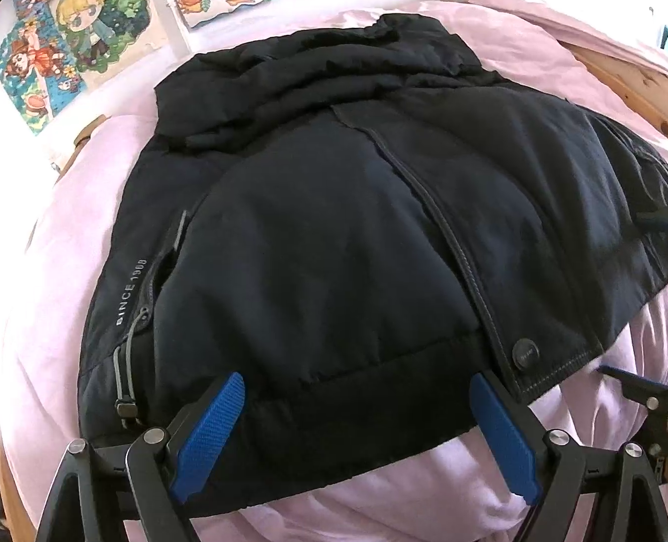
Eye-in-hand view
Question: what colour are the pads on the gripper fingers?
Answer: Blue

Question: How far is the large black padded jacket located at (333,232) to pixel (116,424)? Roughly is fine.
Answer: 0.14 m

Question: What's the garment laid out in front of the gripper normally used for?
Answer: Keeping warm outdoors

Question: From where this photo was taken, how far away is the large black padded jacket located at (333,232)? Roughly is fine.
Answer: 0.13 m

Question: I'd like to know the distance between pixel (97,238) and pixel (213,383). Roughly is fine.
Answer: 0.24 m

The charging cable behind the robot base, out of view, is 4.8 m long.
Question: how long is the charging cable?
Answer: 4.8 m

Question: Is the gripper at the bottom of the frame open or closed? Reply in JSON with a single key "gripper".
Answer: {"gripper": "open"}

